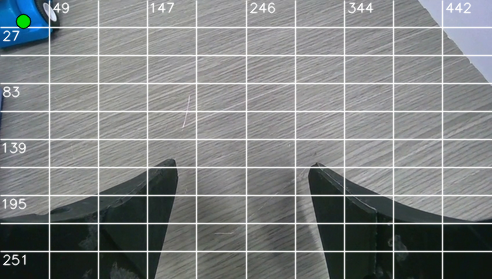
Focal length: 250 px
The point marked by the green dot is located 8 inches from the end effector's fingertips.
